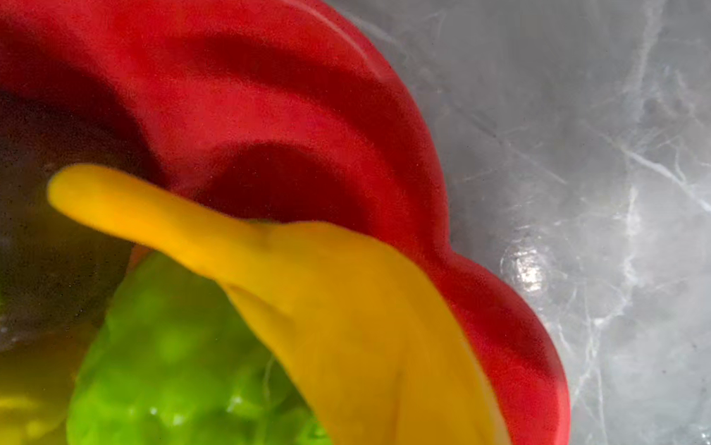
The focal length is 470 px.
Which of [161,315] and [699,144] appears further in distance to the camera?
[699,144]

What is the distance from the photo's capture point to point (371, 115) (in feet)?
0.342

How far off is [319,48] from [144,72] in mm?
44

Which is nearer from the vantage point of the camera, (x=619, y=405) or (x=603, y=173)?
(x=603, y=173)

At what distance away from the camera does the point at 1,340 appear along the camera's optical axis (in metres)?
0.111

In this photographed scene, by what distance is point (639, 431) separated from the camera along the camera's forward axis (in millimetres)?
171

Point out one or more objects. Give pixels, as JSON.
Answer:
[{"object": "yellow banana", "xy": [375, 369]}]

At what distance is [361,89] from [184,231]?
4.3cm

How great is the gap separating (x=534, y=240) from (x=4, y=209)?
0.446ft

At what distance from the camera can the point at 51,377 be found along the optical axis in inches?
4.94

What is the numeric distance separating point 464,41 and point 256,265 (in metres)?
0.092

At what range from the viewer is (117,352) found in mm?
103

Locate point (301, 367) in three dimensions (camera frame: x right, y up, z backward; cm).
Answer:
(-0.8, -2.2, -7.9)

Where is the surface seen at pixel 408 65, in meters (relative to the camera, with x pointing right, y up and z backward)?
(0.017, 0.044, -0.140)

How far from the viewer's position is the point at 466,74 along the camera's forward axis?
0.458 ft

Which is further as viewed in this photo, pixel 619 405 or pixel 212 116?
pixel 619 405

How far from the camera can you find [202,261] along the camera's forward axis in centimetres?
8.9

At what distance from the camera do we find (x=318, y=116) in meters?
0.116
